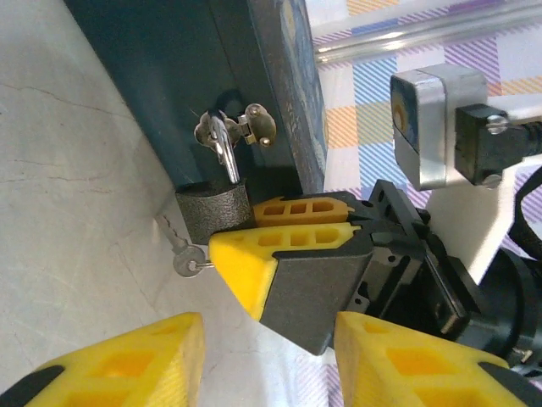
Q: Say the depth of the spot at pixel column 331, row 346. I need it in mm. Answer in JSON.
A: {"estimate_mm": 152}
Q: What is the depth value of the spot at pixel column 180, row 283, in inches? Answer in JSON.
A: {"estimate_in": 7.7}
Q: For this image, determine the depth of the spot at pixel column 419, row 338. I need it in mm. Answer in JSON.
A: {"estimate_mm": 73}
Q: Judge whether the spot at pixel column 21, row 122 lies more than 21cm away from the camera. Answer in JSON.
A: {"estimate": false}
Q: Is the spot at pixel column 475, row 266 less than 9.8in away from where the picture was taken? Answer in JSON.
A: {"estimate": true}
